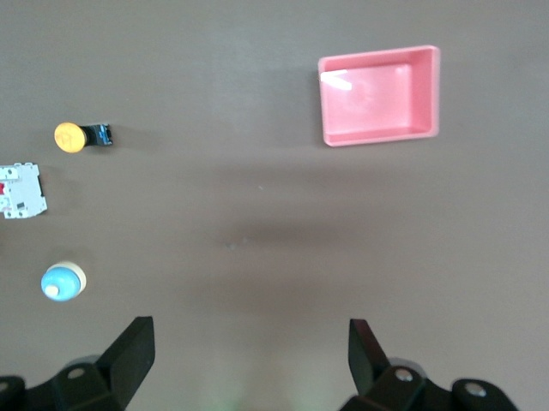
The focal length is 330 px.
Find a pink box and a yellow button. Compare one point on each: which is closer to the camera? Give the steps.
Pink box: at (378, 94), depth ≈ 48.2 cm
Yellow button: at (69, 136), depth ≈ 43.1 cm
Depths: 43.1 < 48.2
Answer: yellow button
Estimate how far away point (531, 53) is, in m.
0.466
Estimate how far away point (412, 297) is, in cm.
56.9
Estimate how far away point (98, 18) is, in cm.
46.3
